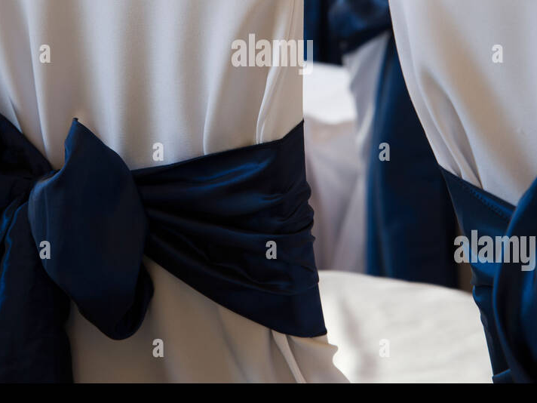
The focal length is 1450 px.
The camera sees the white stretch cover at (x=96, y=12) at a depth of 1.25 m.
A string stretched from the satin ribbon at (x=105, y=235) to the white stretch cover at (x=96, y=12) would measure 0.19 m.
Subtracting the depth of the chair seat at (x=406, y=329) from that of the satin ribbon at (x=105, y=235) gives -0.35 m.
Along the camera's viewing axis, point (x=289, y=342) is 1.31 m out.
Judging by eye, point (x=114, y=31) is 1.24 m from the camera.
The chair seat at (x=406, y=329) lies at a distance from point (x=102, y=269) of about 0.47 m.
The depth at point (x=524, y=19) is 1.13 m.
